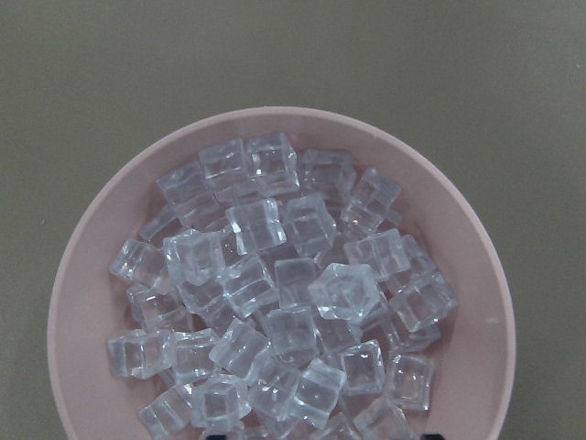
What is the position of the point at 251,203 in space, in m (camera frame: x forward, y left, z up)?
(0.209, 0.021, 0.010)

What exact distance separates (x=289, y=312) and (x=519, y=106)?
0.657 feet

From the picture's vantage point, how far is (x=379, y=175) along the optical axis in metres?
0.21

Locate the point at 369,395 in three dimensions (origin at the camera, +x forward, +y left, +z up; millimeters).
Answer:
(221, -39, -90)

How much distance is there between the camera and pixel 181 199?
20.1 cm

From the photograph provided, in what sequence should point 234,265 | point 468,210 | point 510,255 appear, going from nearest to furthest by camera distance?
point 468,210, point 234,265, point 510,255

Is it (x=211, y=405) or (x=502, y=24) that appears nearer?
(x=211, y=405)

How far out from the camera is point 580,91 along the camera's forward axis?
0.27m

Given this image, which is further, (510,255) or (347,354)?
(510,255)

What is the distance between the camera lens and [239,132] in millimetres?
196

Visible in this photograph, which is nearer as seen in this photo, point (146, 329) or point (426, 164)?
point (426, 164)

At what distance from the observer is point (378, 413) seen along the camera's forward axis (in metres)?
0.22

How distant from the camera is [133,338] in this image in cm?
21.1

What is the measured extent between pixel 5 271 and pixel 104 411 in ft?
0.49

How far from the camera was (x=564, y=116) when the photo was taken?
27.4 cm

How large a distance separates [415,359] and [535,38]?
220 mm

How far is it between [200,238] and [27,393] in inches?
7.30

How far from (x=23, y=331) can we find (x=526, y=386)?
331 millimetres

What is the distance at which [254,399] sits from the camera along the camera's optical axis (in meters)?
0.21

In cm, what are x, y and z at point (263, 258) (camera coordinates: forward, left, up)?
(21.3, 1.5, -1.8)

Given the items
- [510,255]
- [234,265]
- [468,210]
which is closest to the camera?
[468,210]

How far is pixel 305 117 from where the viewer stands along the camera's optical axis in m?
0.19

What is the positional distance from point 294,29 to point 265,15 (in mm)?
22
